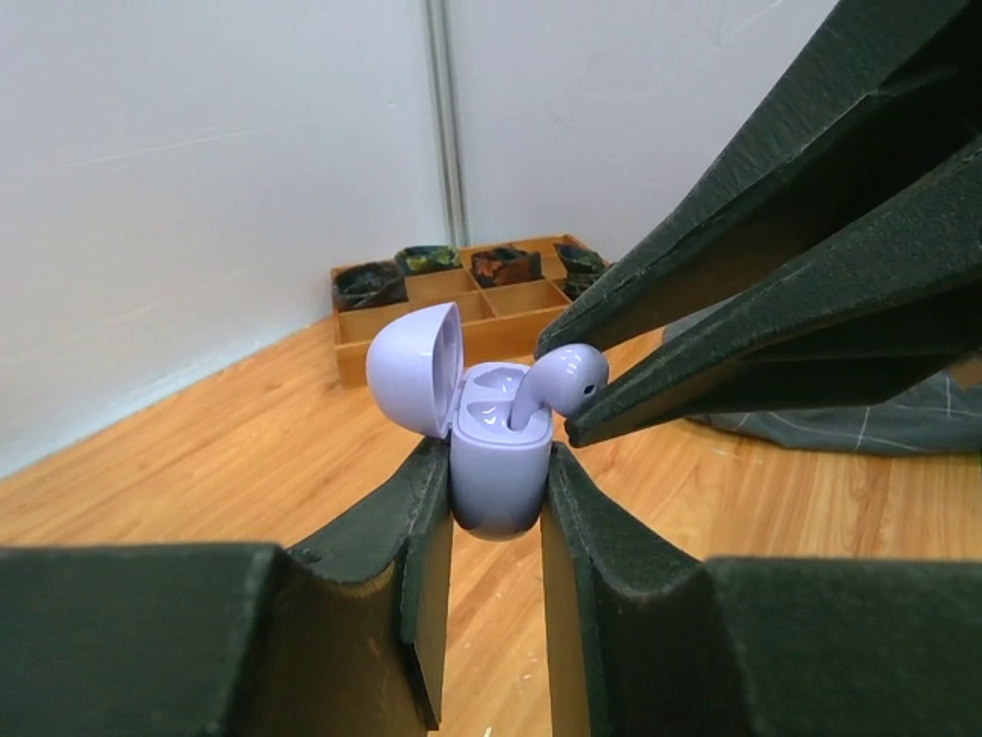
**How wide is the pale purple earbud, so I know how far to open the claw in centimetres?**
1.2cm

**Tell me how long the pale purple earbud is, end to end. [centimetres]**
2.3cm

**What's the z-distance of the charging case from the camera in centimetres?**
11.1cm

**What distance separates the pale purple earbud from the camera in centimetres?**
11.8cm

